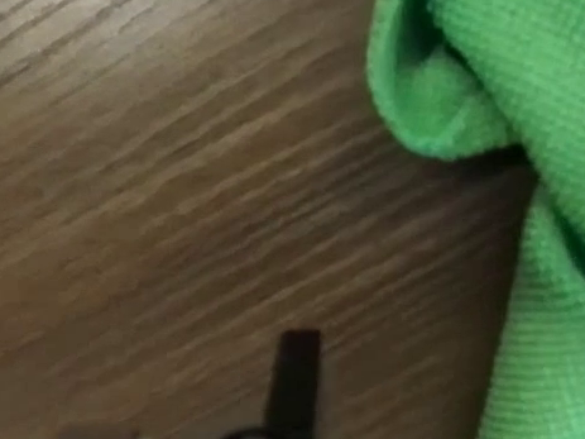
The z-distance from the camera to the spot at [344, 284] is 7.8 in.
The z-distance from the camera to the spot at [210, 55] is 7.7 in.
The z-distance from the camera to the spot at [533, 22] is 6.4 in.
The z-distance from the camera to the spot at [207, 175] is 7.9 in.
The z-distance from the camera to the spot at [259, 154] is 7.8 in.
The z-distance from the camera to the spot at [253, 308] is 7.9 in.
From the look of it, the spot at [327, 184] is 7.8 in from the camera.
The distance from the spot at [327, 184] to the spot at [253, 308] is 1.2 in.
